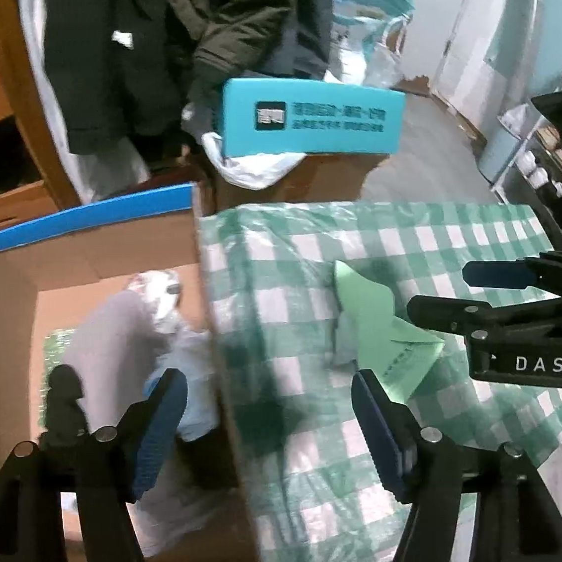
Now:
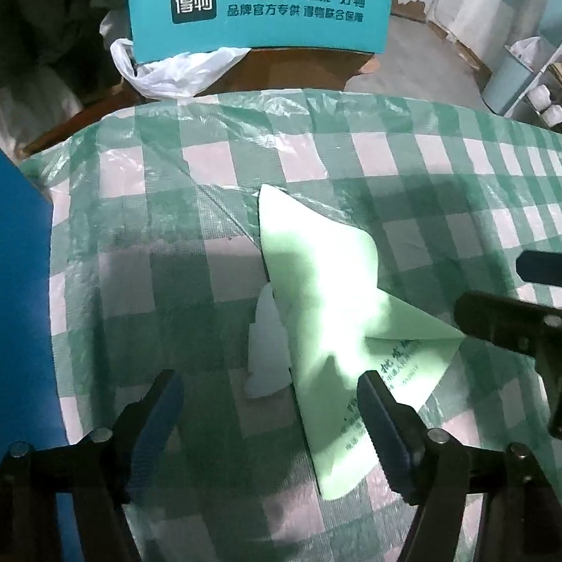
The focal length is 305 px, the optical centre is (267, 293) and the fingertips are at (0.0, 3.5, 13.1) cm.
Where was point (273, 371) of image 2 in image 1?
[348, 352]
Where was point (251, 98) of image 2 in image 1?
[325, 207]
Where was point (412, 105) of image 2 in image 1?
[414, 209]
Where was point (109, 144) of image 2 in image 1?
[248, 227]
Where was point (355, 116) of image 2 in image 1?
[381, 219]
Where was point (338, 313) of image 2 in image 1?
[376, 327]
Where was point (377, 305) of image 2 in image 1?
[395, 324]
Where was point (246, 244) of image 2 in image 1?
[329, 291]
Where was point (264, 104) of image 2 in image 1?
[332, 211]
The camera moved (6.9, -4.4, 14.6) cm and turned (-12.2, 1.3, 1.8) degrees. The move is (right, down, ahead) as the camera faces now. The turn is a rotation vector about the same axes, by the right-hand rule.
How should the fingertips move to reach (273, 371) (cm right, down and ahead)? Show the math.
Match in image 1: (348, 352)
Lens distortion: small
Corrected for the turn = (348, 352) rotated by (12.2, -1.3, -1.8) degrees = (340, 284)
Parallax in y = 284 - 371 = -87 px
Pixels from centre = 284 - 293 = -9 px
Depth = (focal length * move down - pixels from centre * move ahead) / parallax = (305 * (-4.4) - (-9) * 14.6) / (-87) = (-1342 - (-131.4)) / (-87) = -1210.6 / (-87) = 13.9 cm
Right of the camera = (x - centre x) * depth / focal length = (273 - 267) * 13.9 / 305 = 0.3 cm
Down from the camera = (y - centre y) * depth / focal length = (371 - 293) * 13.9 / 305 = 3.6 cm
From the fingertips = (right, down, depth) - fingertips = (0.3, 3.6, 13.9) - (0.0, 3.5, 13.1) = (0.3, 0.1, 0.8) cm
Between the fingers? maybe
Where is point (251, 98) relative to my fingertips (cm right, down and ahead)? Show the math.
Match in image 1: (325, 207)
Lens distortion: too large to triangulate
Depth ~ 17.8 cm
Right of the camera ~ -1.1 cm
Down from the camera ~ -13.3 cm
From the fingertips = (right, down, depth) - fingertips = (-1.1, -13.3, 17.8) - (0.0, 3.5, 13.1) = (-1.1, -16.8, 4.7) cm
Between the fingers? no
